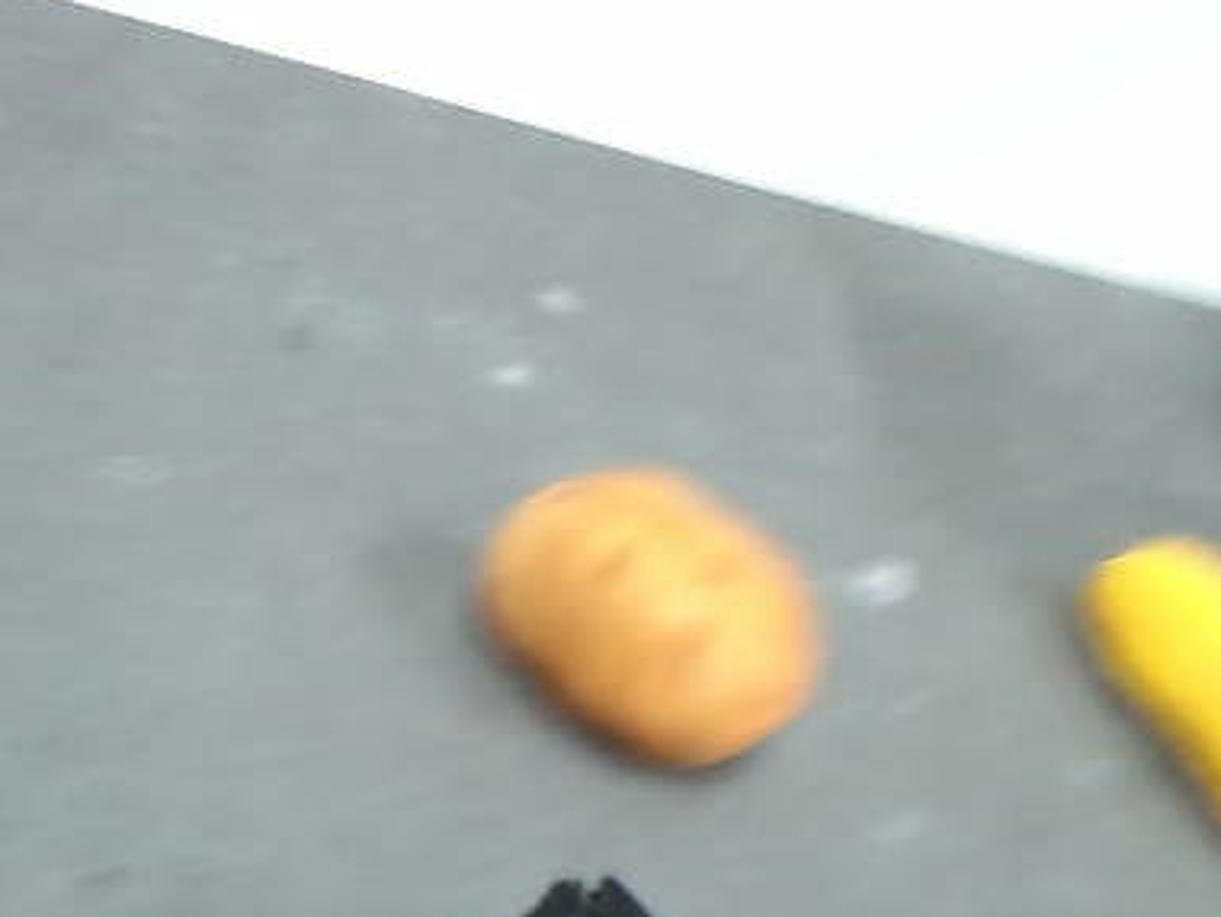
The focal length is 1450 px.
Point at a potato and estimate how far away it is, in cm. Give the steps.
Position in the image: (655, 617)
Edges: (515, 510), (794, 720)
Size in the image = sqrt((794 - 515)^2 + (720 - 510)^2) = 349 px
Physical size ≈ 8.9 cm
Distance = focal length * physical size / size in the image = 1450 * 8.9 / 349 = 37.0 cm
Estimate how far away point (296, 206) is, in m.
0.575
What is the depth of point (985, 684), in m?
0.442
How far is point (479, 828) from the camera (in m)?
0.337
